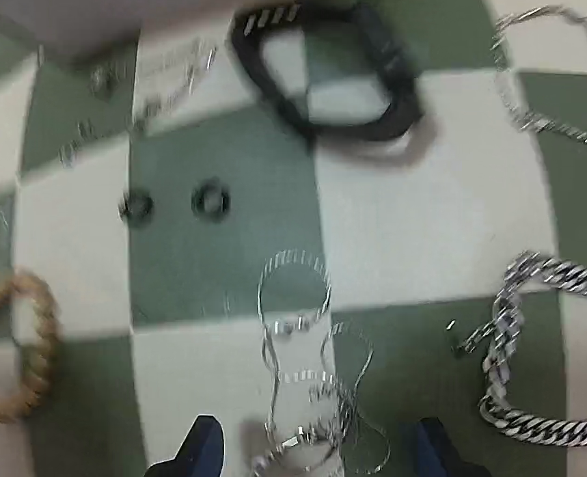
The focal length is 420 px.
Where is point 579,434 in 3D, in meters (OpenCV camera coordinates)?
(0.094, 0.060, 0.103)

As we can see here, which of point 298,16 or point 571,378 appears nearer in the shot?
point 571,378

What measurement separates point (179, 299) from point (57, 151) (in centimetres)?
10.6

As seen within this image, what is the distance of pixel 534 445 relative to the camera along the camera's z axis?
0.355ft

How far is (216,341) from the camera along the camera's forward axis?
5.61 inches

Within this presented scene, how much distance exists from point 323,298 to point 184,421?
0.07 meters

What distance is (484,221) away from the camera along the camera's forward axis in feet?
0.42

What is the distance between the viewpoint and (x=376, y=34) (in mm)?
115

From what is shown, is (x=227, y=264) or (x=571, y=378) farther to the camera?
(x=227, y=264)

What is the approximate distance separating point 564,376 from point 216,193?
0.447ft

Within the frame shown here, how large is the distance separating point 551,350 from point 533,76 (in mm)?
100

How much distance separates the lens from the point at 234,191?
0.497 ft

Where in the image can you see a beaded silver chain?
(583, 87)

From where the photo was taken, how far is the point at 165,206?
0.518ft

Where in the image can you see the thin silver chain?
[314, 394]

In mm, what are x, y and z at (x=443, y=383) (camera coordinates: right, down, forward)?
(47, 45, 121)

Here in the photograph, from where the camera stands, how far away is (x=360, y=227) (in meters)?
0.14

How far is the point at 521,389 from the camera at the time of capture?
114mm

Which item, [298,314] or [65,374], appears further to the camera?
[65,374]
